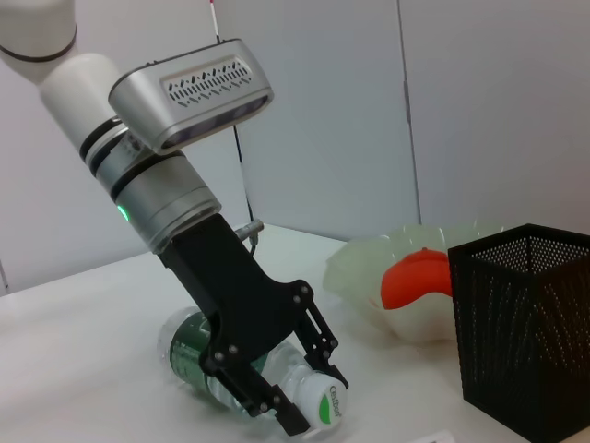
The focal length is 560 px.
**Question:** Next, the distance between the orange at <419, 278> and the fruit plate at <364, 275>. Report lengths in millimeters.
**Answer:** 102

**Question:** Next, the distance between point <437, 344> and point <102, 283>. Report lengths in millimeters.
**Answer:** 506

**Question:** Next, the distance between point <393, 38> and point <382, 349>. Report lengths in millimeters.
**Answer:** 353

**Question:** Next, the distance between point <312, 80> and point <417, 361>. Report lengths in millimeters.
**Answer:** 450

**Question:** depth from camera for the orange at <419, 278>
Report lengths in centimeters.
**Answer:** 47.7

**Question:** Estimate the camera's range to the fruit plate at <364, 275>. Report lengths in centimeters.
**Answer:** 57.1

